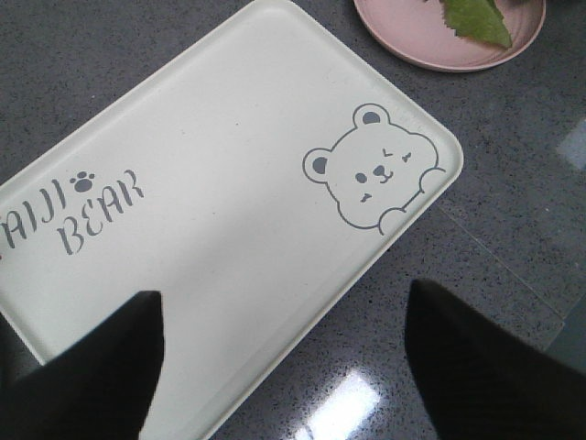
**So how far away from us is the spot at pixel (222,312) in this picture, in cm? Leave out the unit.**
36.6

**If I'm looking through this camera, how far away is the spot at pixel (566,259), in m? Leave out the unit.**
0.397

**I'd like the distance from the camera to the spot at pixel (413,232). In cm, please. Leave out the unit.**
40.0

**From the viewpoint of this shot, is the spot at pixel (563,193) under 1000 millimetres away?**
Yes.

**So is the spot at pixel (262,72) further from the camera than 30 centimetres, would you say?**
Yes.

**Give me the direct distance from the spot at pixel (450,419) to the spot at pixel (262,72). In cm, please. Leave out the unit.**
39.4

